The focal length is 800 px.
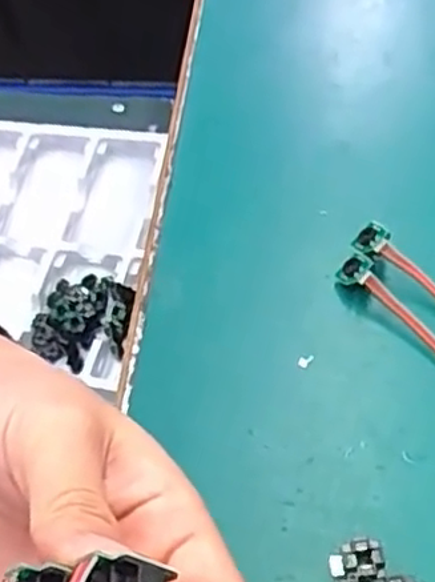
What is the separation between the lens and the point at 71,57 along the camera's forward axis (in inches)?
43.41

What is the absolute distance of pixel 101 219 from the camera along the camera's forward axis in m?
0.772

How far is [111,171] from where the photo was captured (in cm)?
79.9

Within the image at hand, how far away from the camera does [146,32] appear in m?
1.019

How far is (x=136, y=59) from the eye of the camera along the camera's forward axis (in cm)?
105.5

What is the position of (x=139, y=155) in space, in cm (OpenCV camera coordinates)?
(-7.4, -12.4, 79.8)

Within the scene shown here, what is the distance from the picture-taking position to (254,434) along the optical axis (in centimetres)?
30.5

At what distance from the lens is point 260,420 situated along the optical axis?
31.0cm

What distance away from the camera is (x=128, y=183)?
2.589 feet

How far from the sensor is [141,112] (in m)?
0.842

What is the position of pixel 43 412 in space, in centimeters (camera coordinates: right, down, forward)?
(-4.3, 3.1, 19.9)
